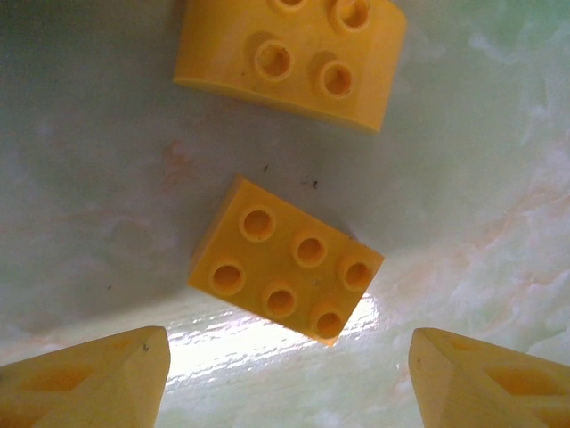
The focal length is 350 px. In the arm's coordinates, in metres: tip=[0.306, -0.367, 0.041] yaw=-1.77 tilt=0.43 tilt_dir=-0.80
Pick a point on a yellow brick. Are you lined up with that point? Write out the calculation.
Yellow brick: pixel (265, 258)
Going straight down, the gripper lands at: (286, 319)
Offset right in the picture ≈ -0.006 m
Offset up in the picture ≈ 0.018 m
Picture right, in the arm's axes = (cos(yaw), sin(yaw)) = (cos(-1.77), sin(-1.77)) = (-0.198, -0.980)
Picture up, in the arm's axes = (-sin(yaw), cos(yaw)) = (0.980, -0.198)
Move = offset right × picture right + offset up × picture up = -0.006 × (-0.198, -0.980) + 0.018 × (0.980, -0.198) = (0.019, 0.002) m
Target = tip + move = (0.306, -0.367) + (0.019, 0.002) = (0.325, -0.365) m
Distance to move = √(0.019² + 0.002²) = 0.019 m
Lined up (within 0.02 m)? 0.019 < 0.02, so yes
